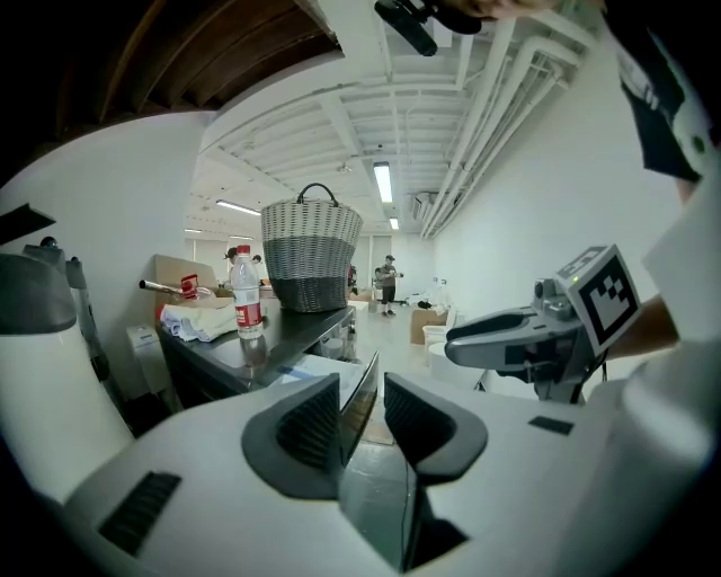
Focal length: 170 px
Let me know the depth of the spot at (487, 185). Answer in m.
1.633 meters
what depth is the spot at (417, 230) at
Answer in m.
4.183 meters
Find a plastic bottle and give the pixel. If it isn't there, say 'n/a'.
(246, 296)
Let me know the depth of the wicker basket. Answer in m. If it isn't there, say 'n/a'.
0.592 meters
